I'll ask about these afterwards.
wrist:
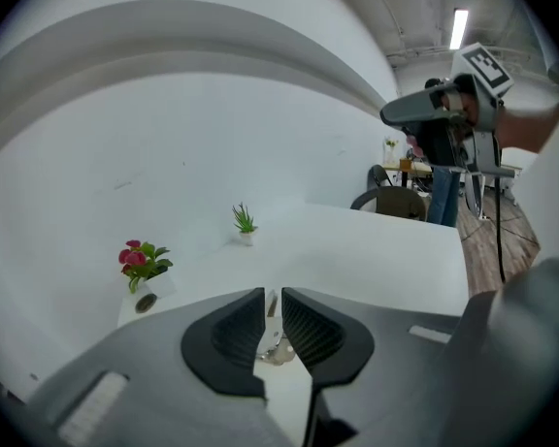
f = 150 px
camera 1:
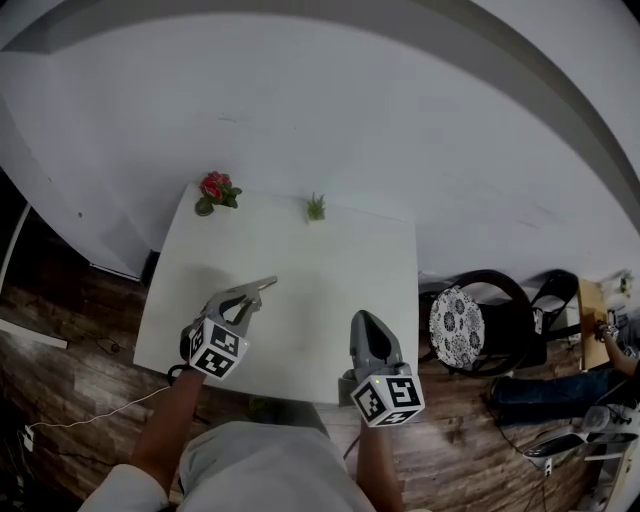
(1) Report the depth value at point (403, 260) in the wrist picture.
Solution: about 27.0 cm
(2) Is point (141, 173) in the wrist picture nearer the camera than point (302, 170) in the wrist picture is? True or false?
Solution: true
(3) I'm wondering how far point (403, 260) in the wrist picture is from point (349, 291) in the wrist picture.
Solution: about 15.3 cm
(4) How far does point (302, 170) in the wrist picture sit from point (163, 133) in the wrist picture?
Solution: about 56.4 cm
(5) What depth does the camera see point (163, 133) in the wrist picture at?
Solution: about 29.1 cm
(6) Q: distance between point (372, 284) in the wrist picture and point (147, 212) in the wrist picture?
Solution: about 55.5 cm
